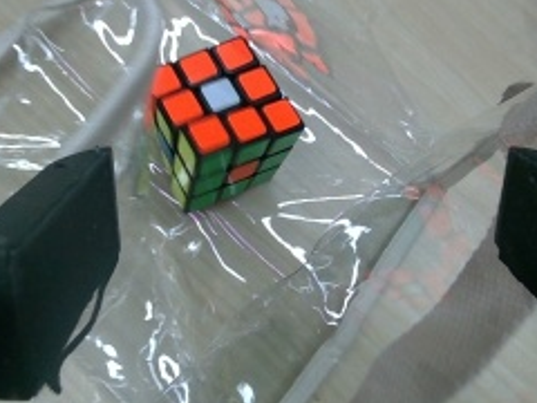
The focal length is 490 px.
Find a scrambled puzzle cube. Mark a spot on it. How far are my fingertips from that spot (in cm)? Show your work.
Where the fingertips would meet: pixel (304, 166), depth: about 11.2 cm
Scrambled puzzle cube: pixel (224, 122), depth: about 22.7 cm
Forward = object depth - fingertip depth = 22.7 - 11.2 = 11.5 cm
Right of the fingertips: about -2.8 cm
Down from the fingertips: about -1.4 cm
Straight-line distance = sqrt(forward^2 + right^2 + down^2) = sqrt(11.5^2 + (-2.8)^2 + (-1.4)^2) = 11.9 cm
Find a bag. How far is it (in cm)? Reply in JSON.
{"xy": [224, 330], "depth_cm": 24.6}
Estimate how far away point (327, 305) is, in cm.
25.6
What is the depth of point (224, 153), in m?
0.223
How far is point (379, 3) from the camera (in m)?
0.329
